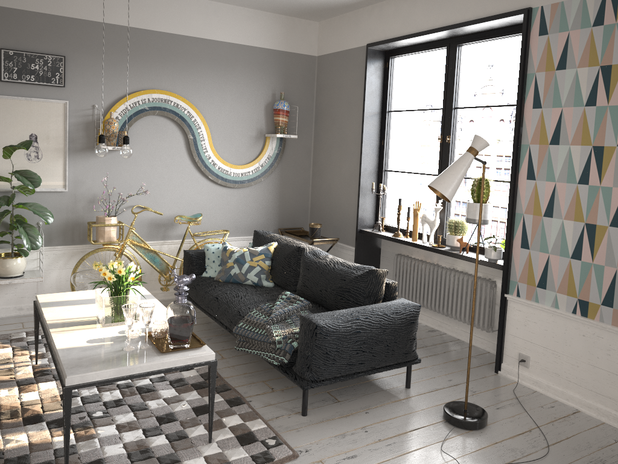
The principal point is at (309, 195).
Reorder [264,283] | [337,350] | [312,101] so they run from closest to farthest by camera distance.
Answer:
[337,350]
[264,283]
[312,101]

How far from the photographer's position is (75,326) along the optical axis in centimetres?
304

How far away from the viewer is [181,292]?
2795 millimetres

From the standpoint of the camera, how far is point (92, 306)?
3.42m

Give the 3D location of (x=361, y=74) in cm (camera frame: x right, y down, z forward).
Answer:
(52, -121, 536)

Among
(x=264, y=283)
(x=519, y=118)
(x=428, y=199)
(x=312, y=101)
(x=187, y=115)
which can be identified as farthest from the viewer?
(x=428, y=199)

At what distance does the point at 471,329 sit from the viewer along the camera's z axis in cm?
316

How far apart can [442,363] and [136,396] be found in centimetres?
222

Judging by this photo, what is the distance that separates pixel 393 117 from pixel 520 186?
6.41 feet

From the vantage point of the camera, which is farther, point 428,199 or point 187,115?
point 428,199

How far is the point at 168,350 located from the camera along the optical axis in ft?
9.02

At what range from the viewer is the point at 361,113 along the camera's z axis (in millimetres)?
5353

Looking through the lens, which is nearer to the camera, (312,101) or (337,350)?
(337,350)

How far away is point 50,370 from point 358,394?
2.06 metres

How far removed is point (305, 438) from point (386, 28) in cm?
366

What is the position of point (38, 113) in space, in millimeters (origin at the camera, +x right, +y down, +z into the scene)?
(-2334, -709, 4614)

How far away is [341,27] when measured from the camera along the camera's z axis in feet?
18.5

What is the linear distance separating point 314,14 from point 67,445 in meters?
4.61

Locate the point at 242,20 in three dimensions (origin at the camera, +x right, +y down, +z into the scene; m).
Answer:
(-0.69, -1.81, 5.53)

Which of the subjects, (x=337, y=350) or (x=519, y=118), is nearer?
(x=337, y=350)

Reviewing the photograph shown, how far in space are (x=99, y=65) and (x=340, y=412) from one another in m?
3.64

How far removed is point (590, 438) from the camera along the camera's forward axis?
10.1ft

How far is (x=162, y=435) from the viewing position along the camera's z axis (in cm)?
285
